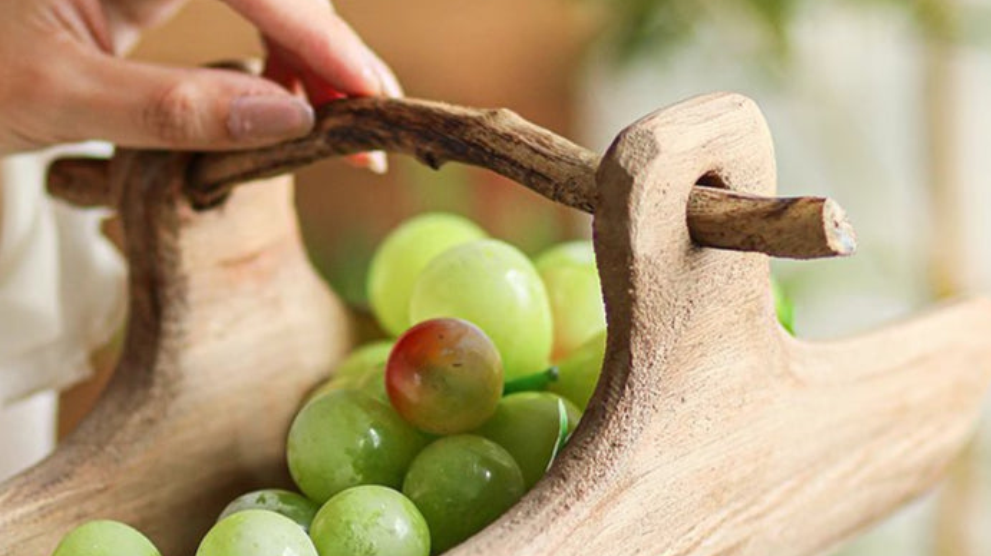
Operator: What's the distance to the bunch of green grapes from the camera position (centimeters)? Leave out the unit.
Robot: 40.4
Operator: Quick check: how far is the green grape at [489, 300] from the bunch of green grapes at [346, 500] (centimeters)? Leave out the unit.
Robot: 5.8
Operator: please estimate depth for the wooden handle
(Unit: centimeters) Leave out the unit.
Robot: 40.9
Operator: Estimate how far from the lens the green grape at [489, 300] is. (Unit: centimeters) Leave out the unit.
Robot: 44.1
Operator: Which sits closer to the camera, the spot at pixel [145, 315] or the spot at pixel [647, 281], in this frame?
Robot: spot at pixel [647, 281]
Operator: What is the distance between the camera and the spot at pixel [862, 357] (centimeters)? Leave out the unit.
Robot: 44.9
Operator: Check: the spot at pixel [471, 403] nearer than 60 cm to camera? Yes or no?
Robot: yes
